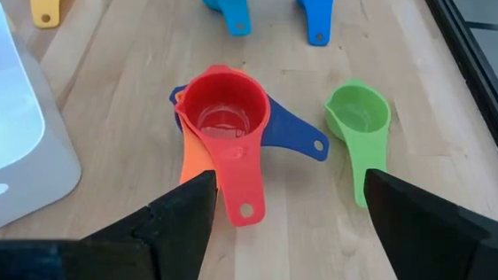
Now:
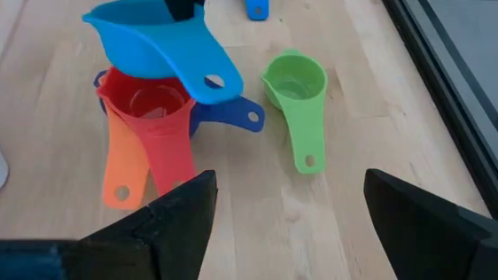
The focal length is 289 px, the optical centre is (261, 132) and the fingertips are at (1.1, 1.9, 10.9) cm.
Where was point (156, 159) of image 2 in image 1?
[228, 181]
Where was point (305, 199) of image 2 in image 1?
[361, 234]
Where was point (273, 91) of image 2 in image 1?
[337, 121]
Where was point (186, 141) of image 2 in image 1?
[259, 166]
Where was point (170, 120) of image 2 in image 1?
[245, 144]
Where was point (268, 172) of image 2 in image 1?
[325, 202]
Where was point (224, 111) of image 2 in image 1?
[292, 137]
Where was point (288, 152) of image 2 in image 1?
[347, 184]
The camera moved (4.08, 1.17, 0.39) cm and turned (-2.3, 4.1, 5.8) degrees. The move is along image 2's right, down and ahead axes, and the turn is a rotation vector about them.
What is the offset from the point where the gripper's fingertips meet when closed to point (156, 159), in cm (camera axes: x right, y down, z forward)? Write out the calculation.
Same point in image 1: (228, 181)
Lens distortion: small
Without the rotation = (228, 181) rotated by (2.3, -4.1, -5.8) degrees = (212, 174)
Disparity in x = 212 − 156 = 56 px
Pixels from centre = 212 − 261 = -49 px
Depth = (focal length × move right − pixels from centre × move ahead) ÷ disparity = (289 × 4.08 − (-49) × 0.39) ÷ 56 = (1179.12 − (-19.11)) ÷ 56 = 1198.23 ÷ 56 = 21.4 cm
Right of the camera = (x − centre x) × depth ÷ focal length = (156 − 261) × 21.4 ÷ 289 = -7.8 cm
Down from the camera = (y − centre y) × depth ÷ focal length = (159 − 132) × 21.4 ÷ 289 = 2.0 cm
From the fingertips = (right, down, depth) − fingertips = (-7.8, 2.0, 21.4) − (1.1, 1.9, 10.9) = (-8.9, 0.1, 10.5) cm
Between the fingers? no
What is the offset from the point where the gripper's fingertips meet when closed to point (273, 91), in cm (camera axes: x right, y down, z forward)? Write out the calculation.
Same point in image 1: (337, 121)
Lens distortion: small
Without the rotation = (337, 121) rotated by (2.3, -4.1, -5.8) degrees = (313, 103)
Disparity in x = 313 − 273 = 40 px
Pixels from centre = 313 − 261 = 52 px
Depth = (focal length × move right − pixels from centre × move ahead) ÷ disparity = (289 × 4.08 − 52 × 0.39) ÷ 40 = (1179.12 − 20.28) ÷ 40 = 1158.84 ÷ 40 = 29.0 cm
Right of the camera = (x − centre x) × depth ÷ focal length = (273 − 261) × 29.0 ÷ 289 = 1.2 cm
Down from the camera = (y − centre y) × depth ÷ focal length = (91 − 132) × 29.0 ÷ 289 = -4.1 cm
From the fingertips = (right, down, depth) − fingertips = (1.2, -4.1, 29.0) − (1.1, 1.9, 10.9) = (0.1, -6.0, 18.1) cm
Between the fingers? no
